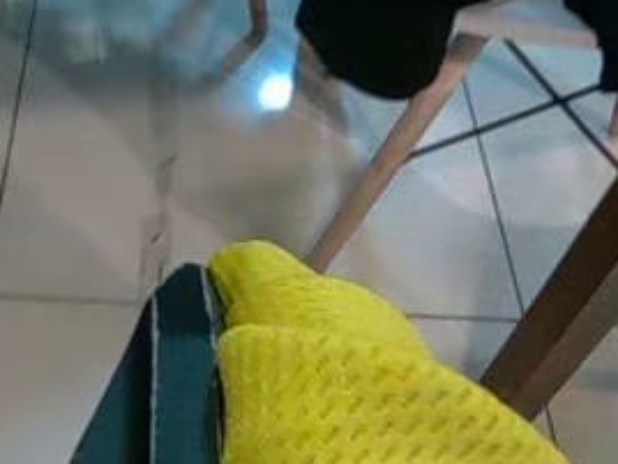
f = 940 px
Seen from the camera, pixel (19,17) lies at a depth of 115.2 centimeters.
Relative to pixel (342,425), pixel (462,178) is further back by 104.6 centimeters.
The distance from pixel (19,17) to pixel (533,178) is 65.6 centimeters.
